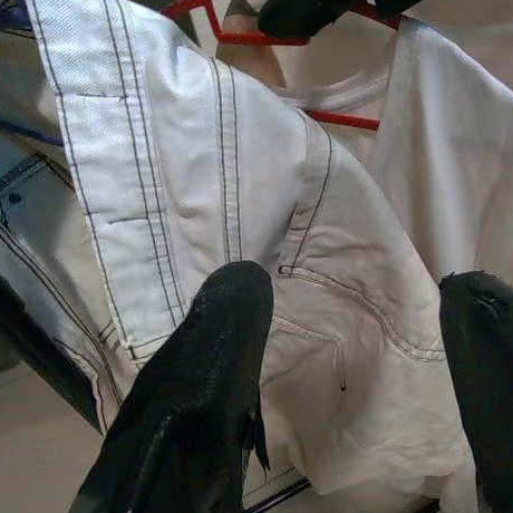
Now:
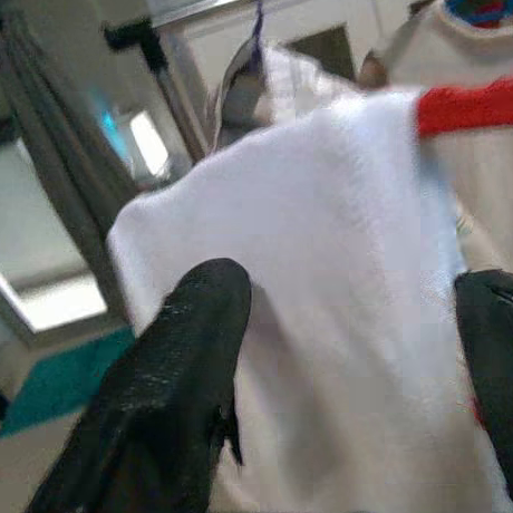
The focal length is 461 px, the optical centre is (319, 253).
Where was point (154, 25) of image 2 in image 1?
out of view
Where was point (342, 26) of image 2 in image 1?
out of view
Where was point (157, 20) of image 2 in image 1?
out of view
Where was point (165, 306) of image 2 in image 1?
on the gripper
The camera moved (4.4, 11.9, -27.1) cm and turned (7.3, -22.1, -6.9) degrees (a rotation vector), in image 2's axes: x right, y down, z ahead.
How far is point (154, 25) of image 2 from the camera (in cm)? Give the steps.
Same point in image 1: out of view, so can't triangulate
Estimated depth ≈ 51.0 cm
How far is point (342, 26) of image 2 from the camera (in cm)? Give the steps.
Same point in image 1: out of view, so can't triangulate
Estimated depth ≈ 88.6 cm
